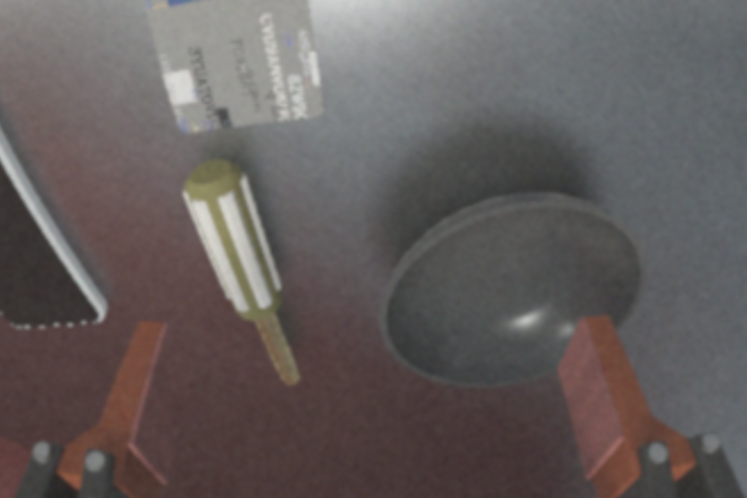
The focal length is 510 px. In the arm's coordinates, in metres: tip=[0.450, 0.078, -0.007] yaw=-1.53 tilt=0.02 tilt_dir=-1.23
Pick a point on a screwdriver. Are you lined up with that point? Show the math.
Screwdriver: at (241, 252)
Going straight down, the gripper lands at: (367, 176)
Error right in the image ≈ -0.049 m
Error up in the image ≈ -0.017 m
Image right, in the arm's axes = (cos(yaw), sin(yaw)) = (cos(-1.53), sin(-1.53)) = (0.041, -0.999)
Image up, in the arm's axes = (-sin(yaw), cos(yaw)) = (0.999, 0.041)
Move = error right · image right + error up · image up = -0.049 · (0.041, -0.999) + (-0.017) · (0.999, 0.041) = (-0.019, 0.048) m
New position = tip + move = (0.450, 0.078) + (-0.019, 0.048) = (0.431, 0.126) m
Distance to move = √((-0.019)² + 0.048²) = 0.052 m
Lined up (within 0.02 m)? 0.052 ≥ 0.02, so no
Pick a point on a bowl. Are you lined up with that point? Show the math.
Bowl: at (510, 288)
Going straight down, the gripper lands at: (367, 176)
Error right in the image ≈ 0.066 m
Error up in the image ≈ -0.061 m
Image right, in the arm's axes = (cos(yaw), sin(yaw)) = (cos(-1.53), sin(-1.53)) = (0.041, -0.999)
Image up, in the arm's axes = (-sin(yaw), cos(yaw)) = (0.999, 0.041)
Move = error right · image right + error up · image up = 0.066 · (0.041, -0.999) + (-0.061) · (0.999, 0.041) = (-0.058, -0.068) m
New position = tip + move = (0.450, 0.078) + (-0.058, -0.068) = (0.392, 0.010) m
Distance to move = √((-0.058)² + (-0.068)²) = 0.089 m
Lined up (within 0.02 m)? 0.089 ≥ 0.02, so no
